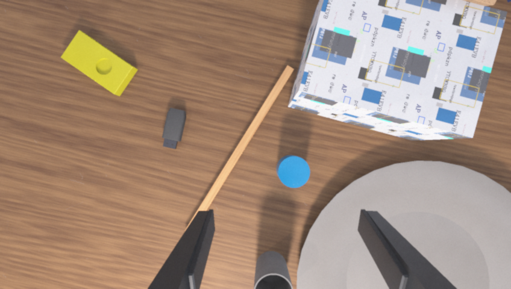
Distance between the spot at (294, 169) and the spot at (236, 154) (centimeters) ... 6.5
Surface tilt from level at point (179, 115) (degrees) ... 3
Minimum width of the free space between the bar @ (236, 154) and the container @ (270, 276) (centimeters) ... 7.5
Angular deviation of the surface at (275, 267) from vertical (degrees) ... 1
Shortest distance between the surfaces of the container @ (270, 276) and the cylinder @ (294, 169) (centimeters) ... 7.5
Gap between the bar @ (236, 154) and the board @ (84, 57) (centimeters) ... 13.9
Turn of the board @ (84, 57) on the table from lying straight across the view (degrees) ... 34
